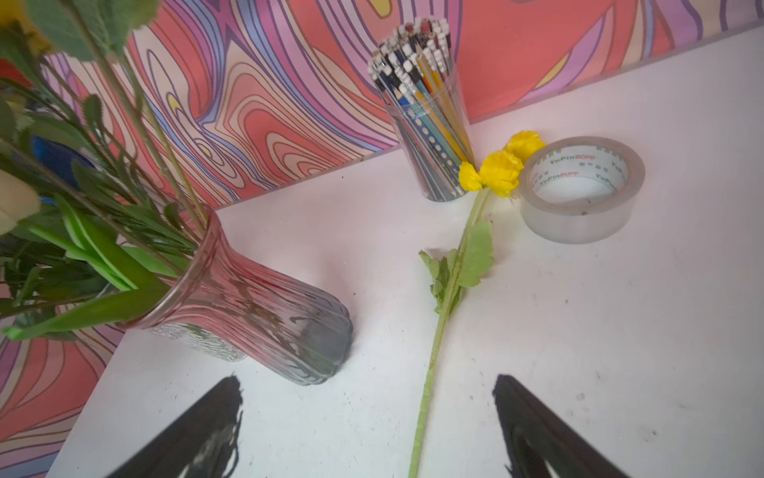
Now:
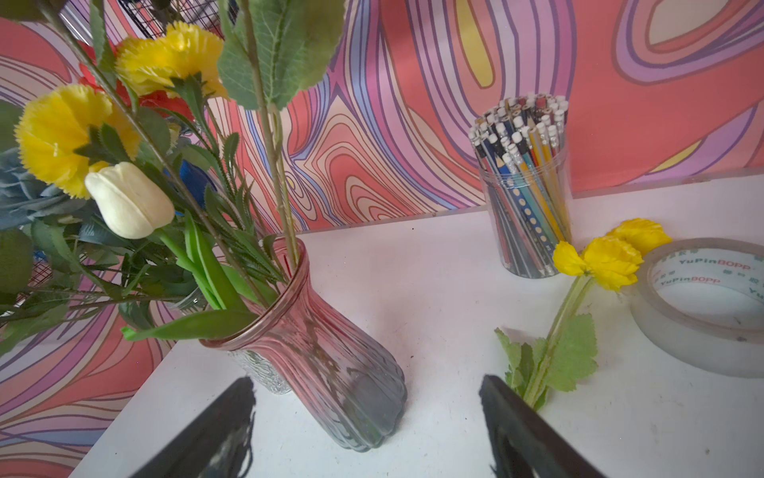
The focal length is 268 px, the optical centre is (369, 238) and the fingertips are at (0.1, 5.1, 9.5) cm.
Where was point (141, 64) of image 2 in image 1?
out of view
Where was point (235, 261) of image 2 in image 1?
[137, 239]
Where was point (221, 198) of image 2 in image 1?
[99, 174]
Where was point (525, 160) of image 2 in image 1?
[419, 89]
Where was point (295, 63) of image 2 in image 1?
[120, 0]
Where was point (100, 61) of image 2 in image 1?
out of view
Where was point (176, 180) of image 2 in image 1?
[30, 161]
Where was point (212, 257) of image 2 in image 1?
[109, 241]
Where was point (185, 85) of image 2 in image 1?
[1, 40]
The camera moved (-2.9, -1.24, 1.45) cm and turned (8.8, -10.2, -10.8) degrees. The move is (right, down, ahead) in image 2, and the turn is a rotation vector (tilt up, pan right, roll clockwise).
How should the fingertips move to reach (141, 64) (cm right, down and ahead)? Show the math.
In image 1: out of view, so can't triangulate
Depth: about 16.6 cm
Right of the camera: about -14.2 cm
Down from the camera: about -10.1 cm
Offset = (right, down, depth) - fingertips = (-14.2, -10.1, 16.6) - (0.1, 5.1, 9.5) = (-14.3, -15.2, 7.1) cm
Between the fingers? no
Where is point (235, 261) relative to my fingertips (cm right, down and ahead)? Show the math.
In image 1: (137, 239)
Lens distortion: small
Corrected for the turn = (137, 239) rotated by (-8.8, 10.2, 10.8) degrees = (209, 243)
Disparity in x = 209 - 235 = -26 px
Pixels from centre = 209 - 369 = -160 px
Depth = (focal length * move right - pixels from centre * move ahead) / disparity = (268 * (-2.9) - (-160) * 1.45) / (-26) = (-777.2 - (-232)) / (-26) = -545.2 / (-26) = 21.0 cm
Right of the camera = (x - centre x) * depth / focal length = (235 - 369) * 21.0 / 268 = -10.5 cm
Down from the camera = (y - centre y) * depth / focal length = (261 - 238) * 21.0 / 268 = 1.8 cm
Offset = (right, down, depth) - fingertips = (-10.5, 1.8, 21.0) - (0.1, 5.1, 9.5) = (-10.6, -3.3, 11.5) cm
Between the fingers? no
